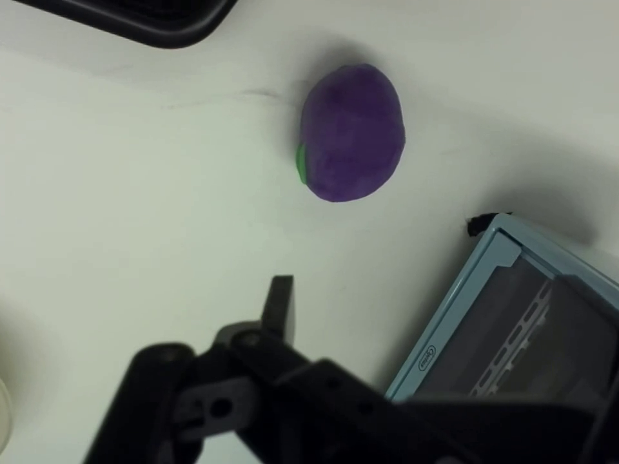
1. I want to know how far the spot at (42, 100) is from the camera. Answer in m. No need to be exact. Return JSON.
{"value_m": 0.28}
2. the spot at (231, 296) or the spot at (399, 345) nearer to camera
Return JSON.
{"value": "spot at (231, 296)"}
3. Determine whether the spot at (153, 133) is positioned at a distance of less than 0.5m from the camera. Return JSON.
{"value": true}
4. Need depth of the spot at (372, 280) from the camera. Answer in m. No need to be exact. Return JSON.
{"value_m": 0.41}
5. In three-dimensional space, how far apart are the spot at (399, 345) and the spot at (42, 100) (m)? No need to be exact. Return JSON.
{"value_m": 0.35}
